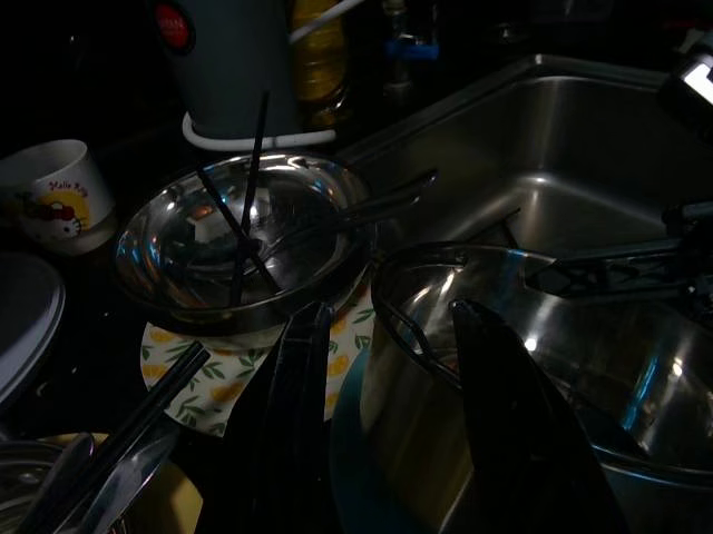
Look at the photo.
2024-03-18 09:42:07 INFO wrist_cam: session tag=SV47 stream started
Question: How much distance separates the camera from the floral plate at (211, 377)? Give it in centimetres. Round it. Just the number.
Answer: 28

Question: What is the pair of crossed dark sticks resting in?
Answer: A shiny metal bowl

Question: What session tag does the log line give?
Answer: The session tag in the log line is SV47.

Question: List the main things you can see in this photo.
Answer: Metal bowl, chopsticks, spoon, large metal pot, sink, Hello Kitty cup, patterned round mat, gripper fingers

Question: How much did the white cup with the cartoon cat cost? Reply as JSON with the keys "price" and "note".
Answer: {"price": null, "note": "The photo can't show what the cup cost."}

